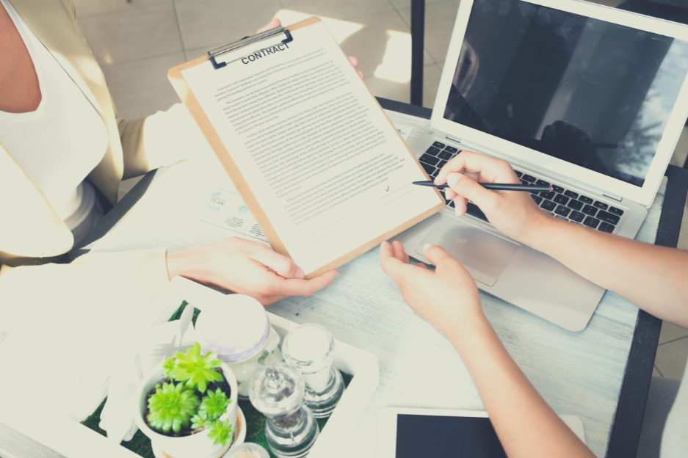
Side to side, the width of the black pen at pixel (495, 186) is about 0.008 meters.
Based on the photo, the length of the clipboard at pixel (229, 162) is estimated at 0.297 meters.
The 3D distance between the metal clip on clipboard at pixel (246, 43) and the clipboard at pixel (229, 162) comes to 0.161 meters.
The width across the clipboard at pixel (229, 162) works out to 0.192 meters.
The estimated length of the metal clip on clipboard at pixel (246, 43) is 0.103 meters.
The real width of the contract document at pixel (306, 147) is roughly 0.196 meters.
